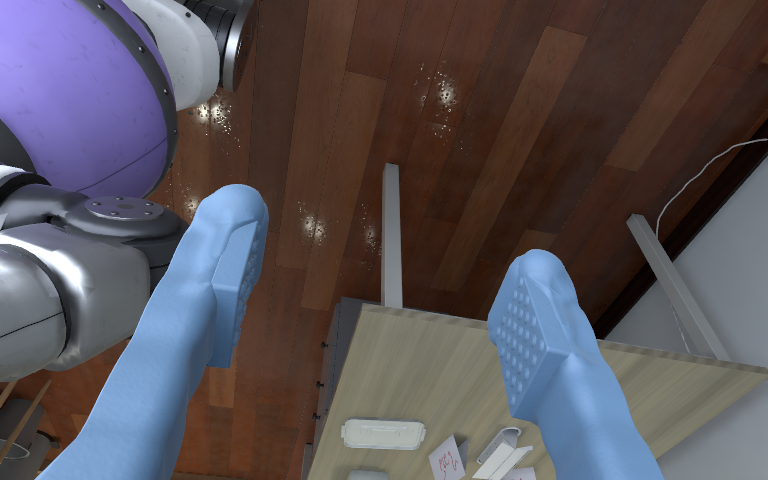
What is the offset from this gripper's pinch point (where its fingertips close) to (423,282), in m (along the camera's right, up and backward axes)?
(0.180, -0.186, -2.103)

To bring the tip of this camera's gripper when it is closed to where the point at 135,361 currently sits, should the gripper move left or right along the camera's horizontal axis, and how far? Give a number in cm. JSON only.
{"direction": "left", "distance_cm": 3.8}

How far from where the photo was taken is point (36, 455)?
312.8 cm

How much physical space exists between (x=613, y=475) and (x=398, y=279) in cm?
129.2

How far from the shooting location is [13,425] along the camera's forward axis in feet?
9.229

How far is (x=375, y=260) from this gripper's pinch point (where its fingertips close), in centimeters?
201.3

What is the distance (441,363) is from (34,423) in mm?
2821

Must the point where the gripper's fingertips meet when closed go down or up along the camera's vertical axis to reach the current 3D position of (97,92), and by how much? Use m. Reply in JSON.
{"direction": "up", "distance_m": 0.159}

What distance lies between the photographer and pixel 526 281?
4.94 inches

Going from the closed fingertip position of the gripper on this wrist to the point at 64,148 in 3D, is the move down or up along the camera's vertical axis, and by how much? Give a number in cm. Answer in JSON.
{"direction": "up", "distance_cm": 9.7}

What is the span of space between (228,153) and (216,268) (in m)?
1.798

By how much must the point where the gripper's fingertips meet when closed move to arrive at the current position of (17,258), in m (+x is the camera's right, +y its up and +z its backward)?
(-0.220, -0.004, -0.159)

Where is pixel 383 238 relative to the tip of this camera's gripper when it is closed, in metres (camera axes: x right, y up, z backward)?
(-0.002, 0.012, -1.379)

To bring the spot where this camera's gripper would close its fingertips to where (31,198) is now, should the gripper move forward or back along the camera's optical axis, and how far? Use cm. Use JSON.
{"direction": "forward", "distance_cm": 22.6}

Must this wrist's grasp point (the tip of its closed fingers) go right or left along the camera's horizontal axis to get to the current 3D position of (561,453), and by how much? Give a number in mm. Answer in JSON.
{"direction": "right", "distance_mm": 35}

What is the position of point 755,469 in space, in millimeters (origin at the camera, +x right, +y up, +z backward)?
(1144, -707, -1513)

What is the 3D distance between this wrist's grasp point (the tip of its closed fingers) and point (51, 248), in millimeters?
275

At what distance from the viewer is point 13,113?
44.0cm

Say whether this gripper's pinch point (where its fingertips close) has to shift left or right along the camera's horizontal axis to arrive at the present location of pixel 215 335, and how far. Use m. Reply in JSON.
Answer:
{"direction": "left", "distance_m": 0.034}

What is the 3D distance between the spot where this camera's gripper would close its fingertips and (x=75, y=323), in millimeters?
269
